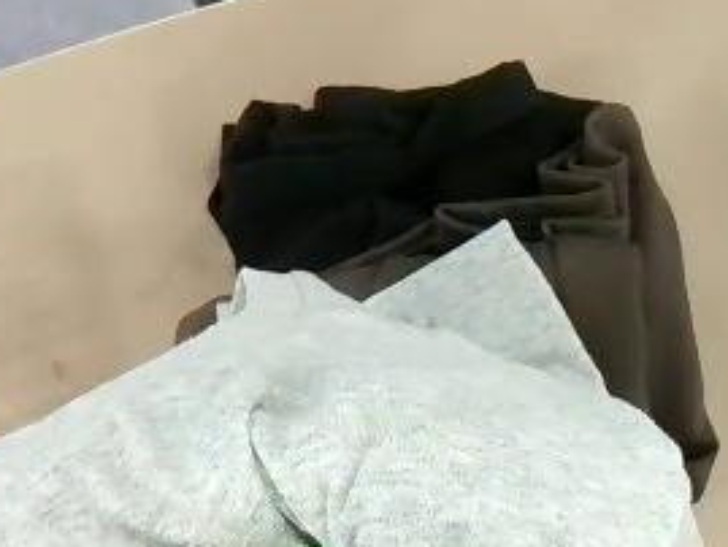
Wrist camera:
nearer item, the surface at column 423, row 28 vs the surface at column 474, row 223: surface at column 474, row 223
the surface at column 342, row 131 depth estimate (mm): 493
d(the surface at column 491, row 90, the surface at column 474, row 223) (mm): 70
